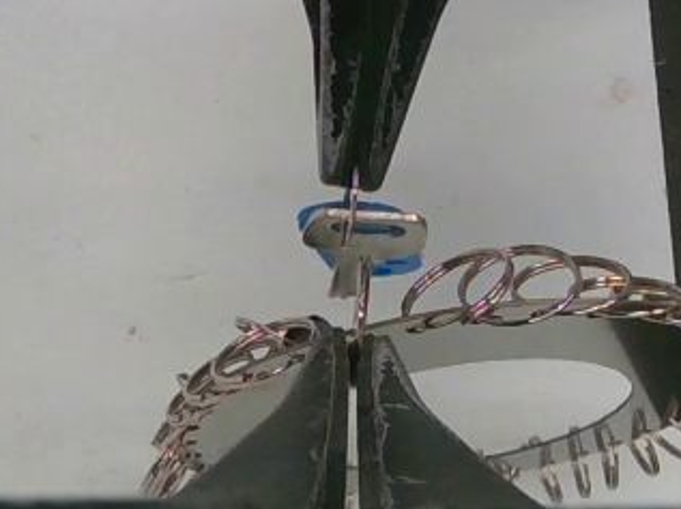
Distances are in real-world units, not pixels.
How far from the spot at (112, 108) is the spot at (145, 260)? roughly 3.7in
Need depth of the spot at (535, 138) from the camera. roughly 15.3in
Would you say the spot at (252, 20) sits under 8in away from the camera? no
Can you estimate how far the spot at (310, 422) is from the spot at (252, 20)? roughly 15.1in
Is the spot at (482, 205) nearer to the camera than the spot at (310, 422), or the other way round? the spot at (310, 422)
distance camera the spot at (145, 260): roughly 16.4in
